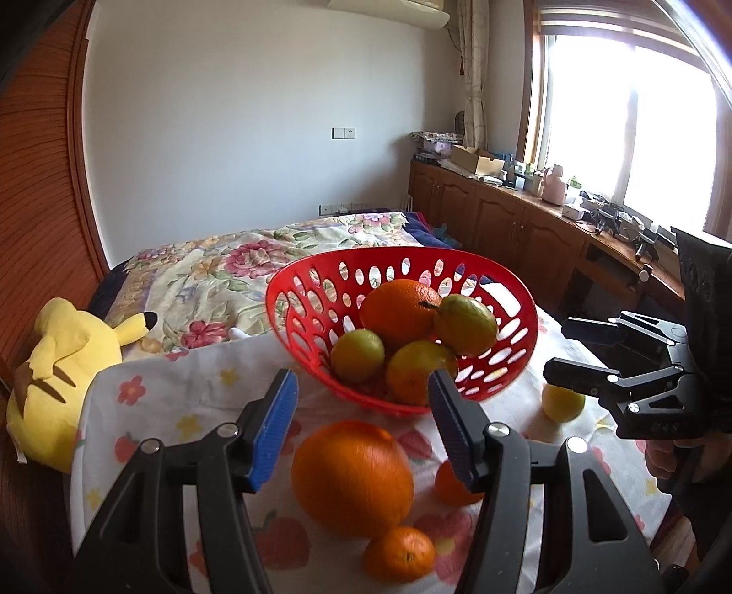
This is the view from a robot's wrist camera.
depth from camera for the spot at [320, 156]
The depth is 5.9 feet.
What's the camera's distance to the spot at [314, 231]?
Roughly 4.1 feet.
Could you estimate how far the spot at [379, 368] is from the camera?
Roughly 0.9 feet from the viewpoint.
Depth of the spot at [233, 152] from the viewer?
5.0 feet, roughly.
Depth of the spot at [234, 367] from the viewer?
It's roughly 0.9 feet from the lens.
